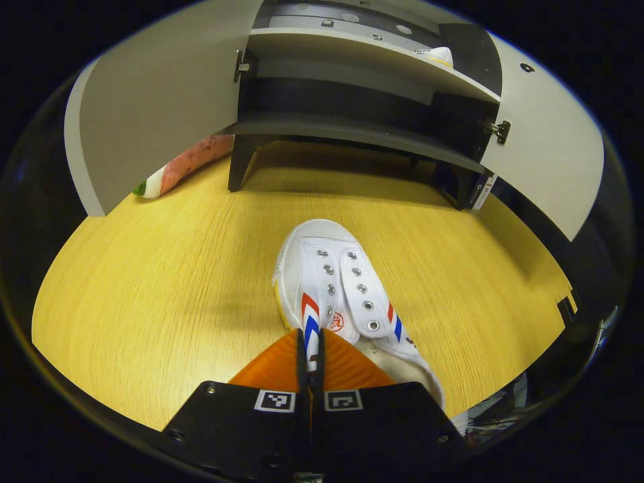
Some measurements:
Relative to the camera, is pixel (418, 209) farther off than pixel (437, 329)?
Yes.
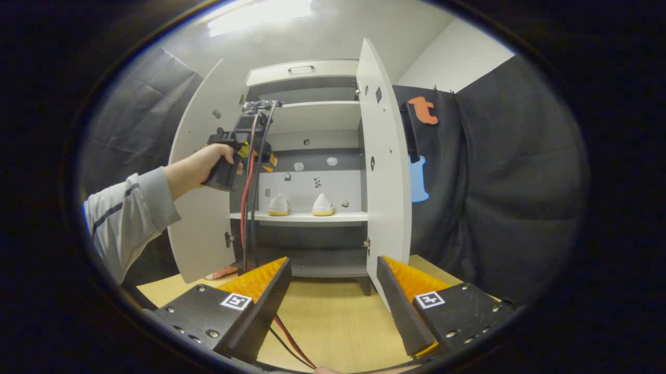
Relative to the camera, is pixel (351, 111) farther off than pixel (278, 217)?
Yes.
